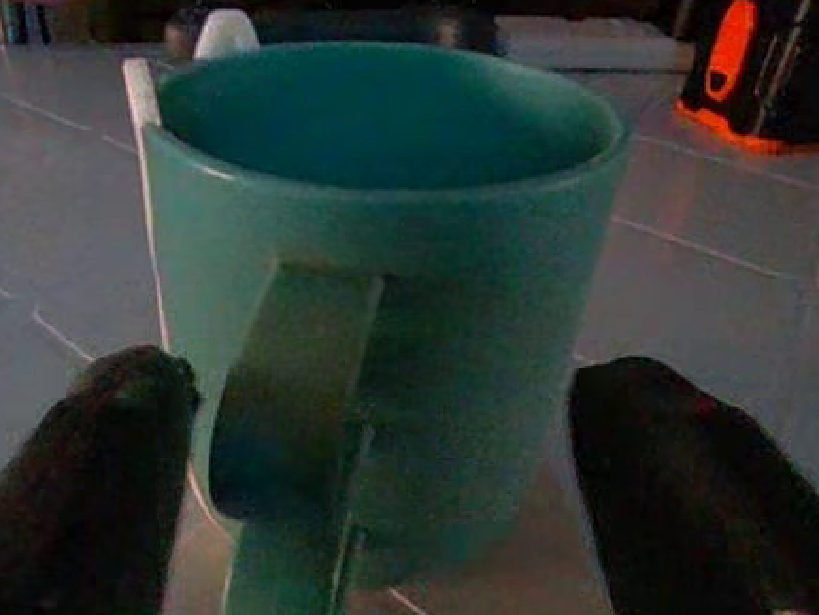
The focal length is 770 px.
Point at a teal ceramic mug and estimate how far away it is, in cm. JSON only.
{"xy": [378, 216], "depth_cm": 8.7}
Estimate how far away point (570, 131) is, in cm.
13.3
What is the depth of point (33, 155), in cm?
34.9
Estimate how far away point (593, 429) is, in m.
0.091
